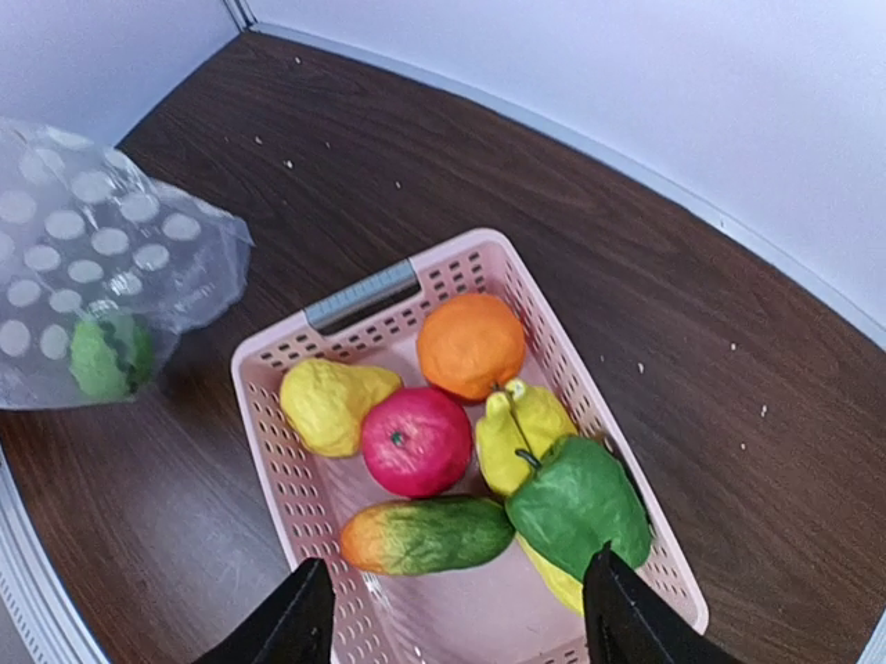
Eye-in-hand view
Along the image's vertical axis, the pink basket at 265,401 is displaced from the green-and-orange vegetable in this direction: up.
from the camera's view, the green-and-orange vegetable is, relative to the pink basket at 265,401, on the right.
